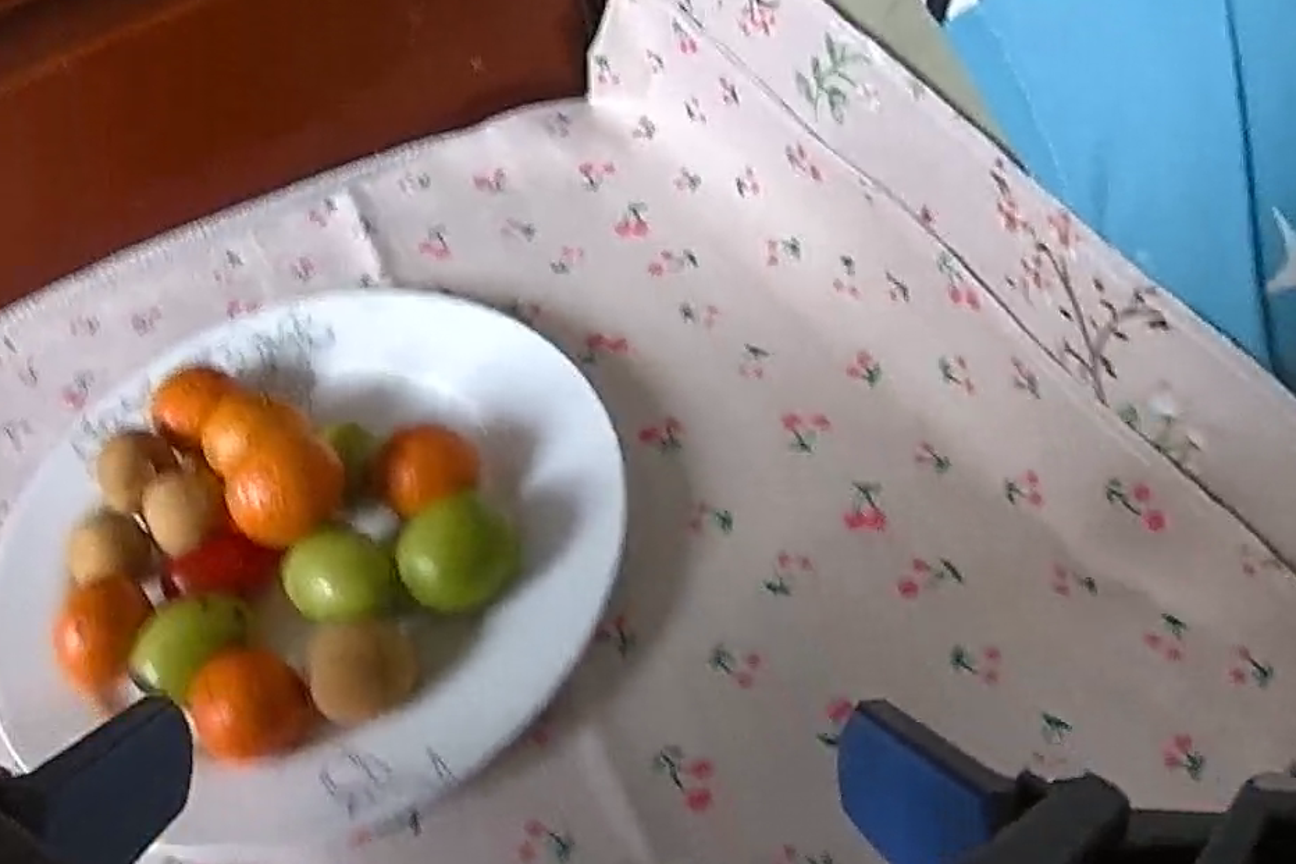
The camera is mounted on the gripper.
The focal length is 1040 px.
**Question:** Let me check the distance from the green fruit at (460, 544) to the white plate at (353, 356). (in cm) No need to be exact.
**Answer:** 11 cm

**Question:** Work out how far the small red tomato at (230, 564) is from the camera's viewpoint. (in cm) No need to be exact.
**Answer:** 29 cm

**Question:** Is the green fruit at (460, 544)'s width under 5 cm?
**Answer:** yep

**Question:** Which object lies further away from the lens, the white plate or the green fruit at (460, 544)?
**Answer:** the white plate

